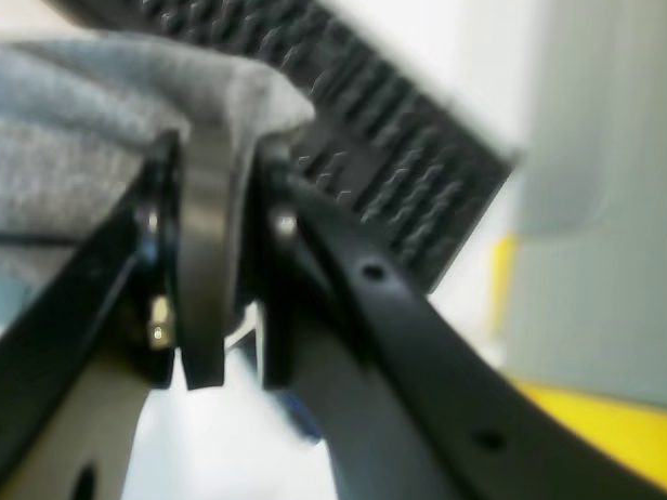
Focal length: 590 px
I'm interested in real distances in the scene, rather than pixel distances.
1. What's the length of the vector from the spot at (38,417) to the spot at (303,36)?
About 40.6 centimetres
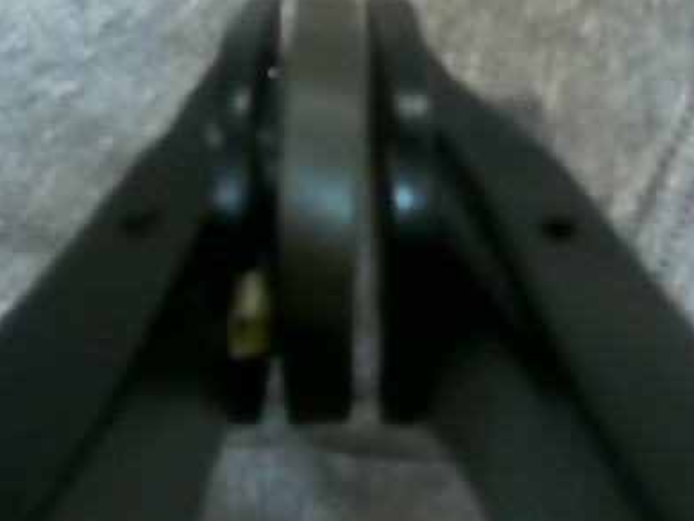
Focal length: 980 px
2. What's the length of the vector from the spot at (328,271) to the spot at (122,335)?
About 2.3 centimetres
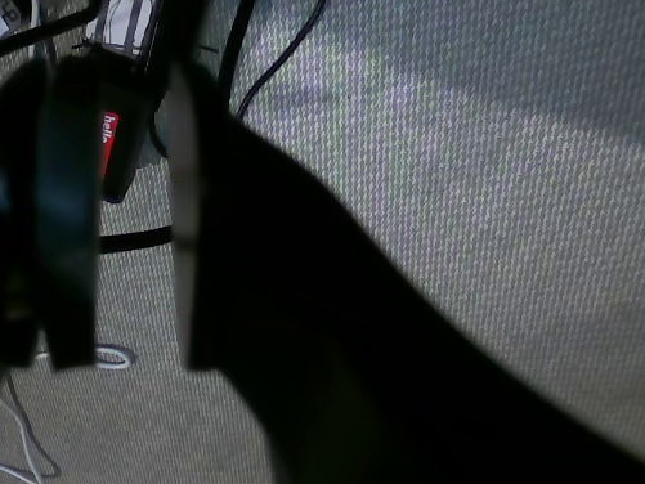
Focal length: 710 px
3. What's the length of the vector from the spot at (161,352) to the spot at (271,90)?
About 42.1 centimetres
